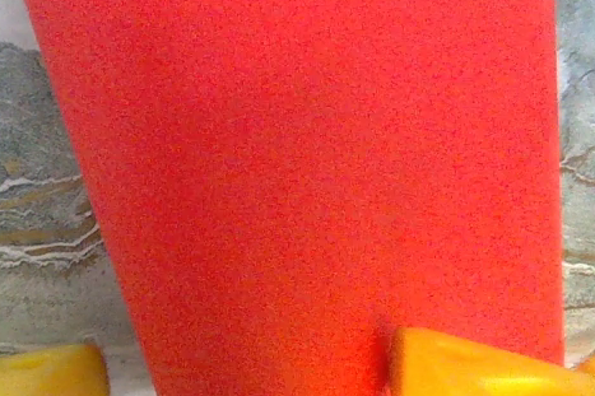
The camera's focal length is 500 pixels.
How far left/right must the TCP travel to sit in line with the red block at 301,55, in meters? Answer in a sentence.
The lateral move that lines the hand up with the red block at 301,55 is 0.010 m to the right.

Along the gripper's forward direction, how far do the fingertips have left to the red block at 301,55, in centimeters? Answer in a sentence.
For the fingertips to be even with the red block at 301,55, the arm must advance 1.4 cm.

